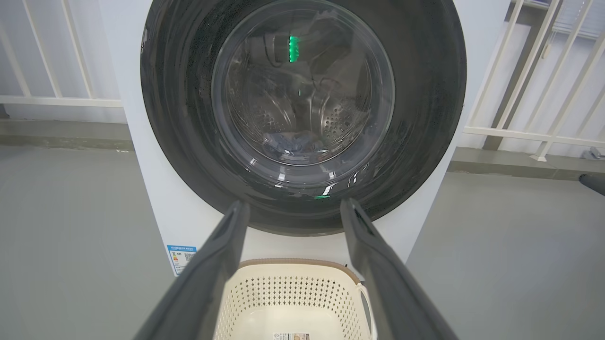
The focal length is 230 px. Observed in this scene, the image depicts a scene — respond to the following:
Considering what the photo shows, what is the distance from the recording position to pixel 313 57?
34.7cm

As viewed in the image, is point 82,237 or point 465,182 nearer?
point 82,237

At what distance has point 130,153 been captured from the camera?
102.9 centimetres

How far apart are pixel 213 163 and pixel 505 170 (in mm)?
1459

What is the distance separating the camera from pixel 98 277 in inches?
21.35

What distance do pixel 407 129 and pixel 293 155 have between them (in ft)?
0.644

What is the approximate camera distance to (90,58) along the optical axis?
913mm

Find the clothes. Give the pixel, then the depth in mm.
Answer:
(293,140), 421 mm

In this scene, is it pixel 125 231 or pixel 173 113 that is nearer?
pixel 173 113

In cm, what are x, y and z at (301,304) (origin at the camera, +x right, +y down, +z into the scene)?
(0.3, 31.6, 51.9)

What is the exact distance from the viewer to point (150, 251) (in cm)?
62.1

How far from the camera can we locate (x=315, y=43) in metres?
0.334

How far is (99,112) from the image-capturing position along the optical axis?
1.037 m

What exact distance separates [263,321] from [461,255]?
601 mm

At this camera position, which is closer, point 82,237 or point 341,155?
point 341,155

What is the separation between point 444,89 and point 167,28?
370 millimetres

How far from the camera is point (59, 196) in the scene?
30.04 inches

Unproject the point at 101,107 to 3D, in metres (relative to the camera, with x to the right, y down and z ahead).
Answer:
(-0.916, -0.267, 1.033)
